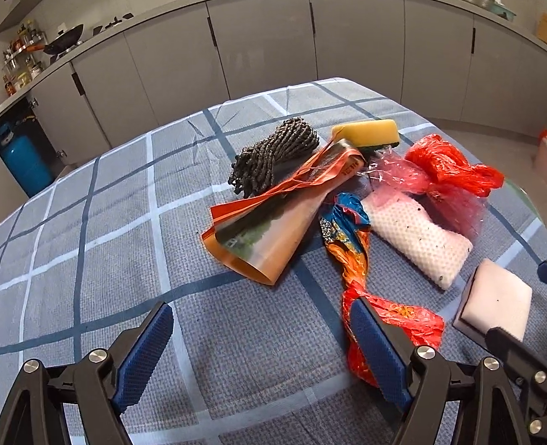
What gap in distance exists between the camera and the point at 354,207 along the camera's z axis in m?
0.197

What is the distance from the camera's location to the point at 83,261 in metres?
0.223

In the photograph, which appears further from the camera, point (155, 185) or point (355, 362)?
point (155, 185)

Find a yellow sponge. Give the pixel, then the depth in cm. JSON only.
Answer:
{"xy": [365, 132], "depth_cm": 22.5}

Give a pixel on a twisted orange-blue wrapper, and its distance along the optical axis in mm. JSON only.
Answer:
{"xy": [359, 268], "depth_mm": 166}

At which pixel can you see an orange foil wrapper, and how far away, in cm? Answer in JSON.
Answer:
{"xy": [275, 226], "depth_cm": 18.2}

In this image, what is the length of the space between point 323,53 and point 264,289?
3.700 feet

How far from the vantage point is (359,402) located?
0.122m

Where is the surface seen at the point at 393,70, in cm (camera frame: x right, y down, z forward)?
(56.7, -71.2, 96.6)

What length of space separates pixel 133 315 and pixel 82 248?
128 mm

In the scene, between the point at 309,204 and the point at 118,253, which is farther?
the point at 118,253

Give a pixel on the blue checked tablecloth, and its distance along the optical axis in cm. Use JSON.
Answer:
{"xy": [115, 252], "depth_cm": 22.6}

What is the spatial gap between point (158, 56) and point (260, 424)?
1.327 metres

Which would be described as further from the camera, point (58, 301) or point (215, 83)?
point (215, 83)

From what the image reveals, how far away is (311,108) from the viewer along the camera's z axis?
1.198 ft

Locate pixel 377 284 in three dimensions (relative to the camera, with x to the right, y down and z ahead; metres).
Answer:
(0.076, 0.044, 0.174)

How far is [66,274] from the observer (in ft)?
0.702

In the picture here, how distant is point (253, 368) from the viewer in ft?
0.474

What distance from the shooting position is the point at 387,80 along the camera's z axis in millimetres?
1015

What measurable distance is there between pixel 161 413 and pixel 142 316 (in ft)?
0.262

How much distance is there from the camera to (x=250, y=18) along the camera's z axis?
2.749ft
